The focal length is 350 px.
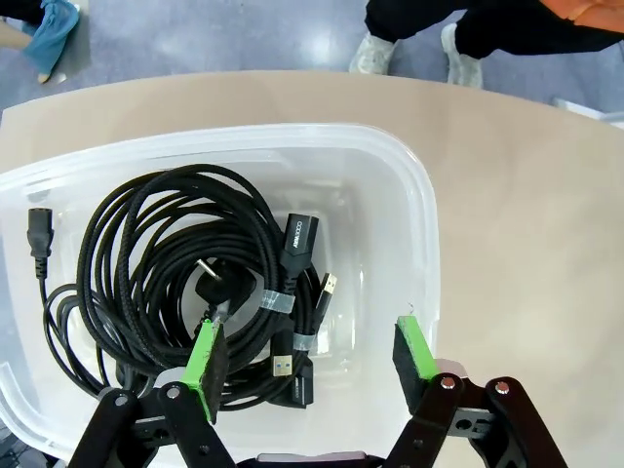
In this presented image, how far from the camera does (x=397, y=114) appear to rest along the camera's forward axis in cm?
24.7

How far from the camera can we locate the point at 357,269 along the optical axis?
25.5 centimetres

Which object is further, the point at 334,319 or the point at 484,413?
the point at 334,319

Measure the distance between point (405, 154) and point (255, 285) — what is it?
6.05 inches

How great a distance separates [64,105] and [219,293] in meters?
0.231

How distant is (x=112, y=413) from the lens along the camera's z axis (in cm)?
8.3

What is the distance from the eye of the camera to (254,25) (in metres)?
1.023

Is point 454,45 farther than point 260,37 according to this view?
No

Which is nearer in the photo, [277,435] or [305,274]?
[305,274]

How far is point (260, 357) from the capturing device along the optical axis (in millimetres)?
243

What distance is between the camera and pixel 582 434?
300mm

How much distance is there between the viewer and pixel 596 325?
27.1cm

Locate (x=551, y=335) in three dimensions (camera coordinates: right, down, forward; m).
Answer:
(0.231, 0.092, 0.275)

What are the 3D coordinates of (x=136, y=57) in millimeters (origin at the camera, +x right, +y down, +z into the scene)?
(-631, -665, 1054)

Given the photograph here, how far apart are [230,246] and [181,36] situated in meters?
1.158

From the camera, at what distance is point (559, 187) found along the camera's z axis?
0.249m

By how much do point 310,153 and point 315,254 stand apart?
0.327 ft
